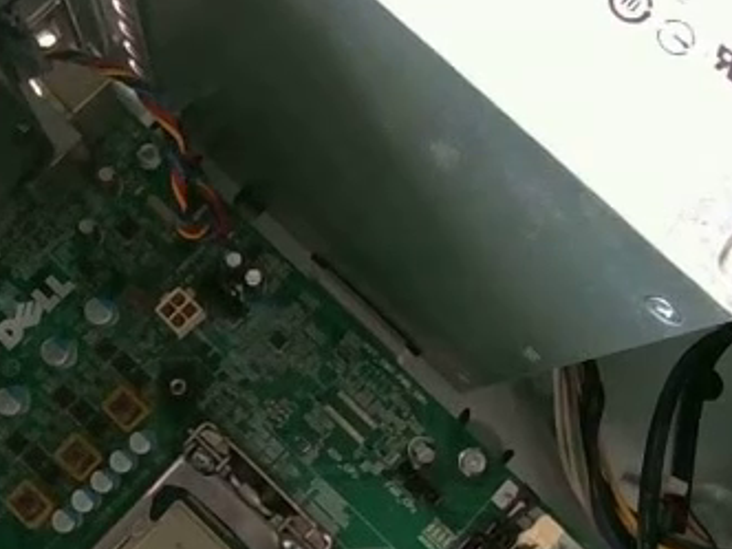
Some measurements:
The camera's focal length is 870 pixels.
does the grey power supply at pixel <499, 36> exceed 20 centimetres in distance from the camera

no

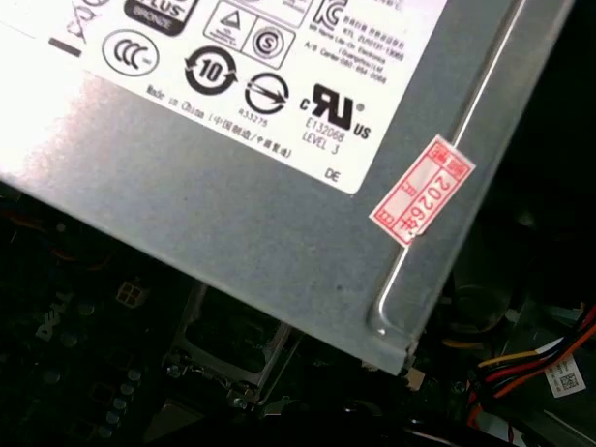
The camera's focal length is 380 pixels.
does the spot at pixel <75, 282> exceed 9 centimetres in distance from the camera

yes

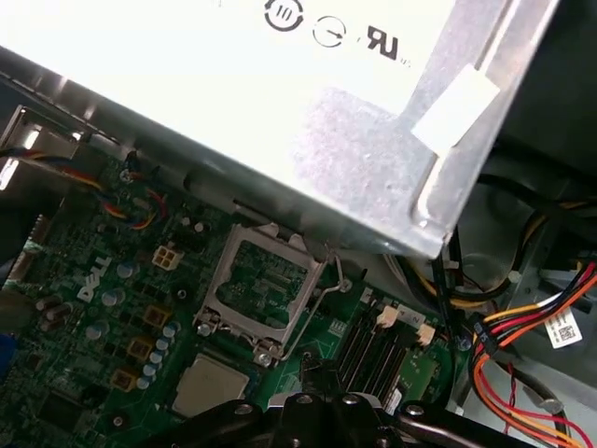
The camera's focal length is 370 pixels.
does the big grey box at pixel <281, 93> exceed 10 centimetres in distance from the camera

no

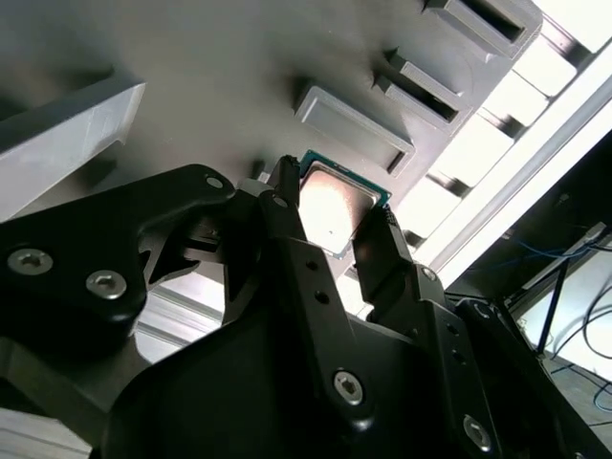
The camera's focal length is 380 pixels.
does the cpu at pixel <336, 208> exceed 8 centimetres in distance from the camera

yes

